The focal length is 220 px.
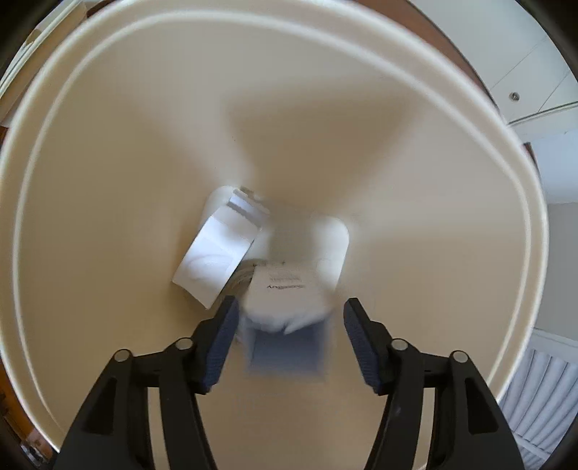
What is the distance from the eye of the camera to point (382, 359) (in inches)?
2.78

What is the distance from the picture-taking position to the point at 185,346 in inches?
2.88

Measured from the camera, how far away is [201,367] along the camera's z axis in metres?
0.065

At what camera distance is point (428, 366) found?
6.3 cm

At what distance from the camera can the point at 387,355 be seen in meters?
0.072

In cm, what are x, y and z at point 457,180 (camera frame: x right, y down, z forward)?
(15.2, -5.5, 14.9)

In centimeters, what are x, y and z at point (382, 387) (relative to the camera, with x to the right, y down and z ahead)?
(3.4, 5.2, 6.1)

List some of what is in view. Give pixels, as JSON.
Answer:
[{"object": "blurred blue-grey box", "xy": [287, 349]}, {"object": "cream plastic bin", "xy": [108, 181]}, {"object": "white carton", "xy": [216, 250]}, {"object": "white printed packet", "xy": [285, 289]}]

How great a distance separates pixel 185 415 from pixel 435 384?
0.089 m

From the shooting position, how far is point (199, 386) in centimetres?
6.0

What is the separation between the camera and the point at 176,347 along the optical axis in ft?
0.236

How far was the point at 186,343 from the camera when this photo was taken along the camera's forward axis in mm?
75

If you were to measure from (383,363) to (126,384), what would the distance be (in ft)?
0.307
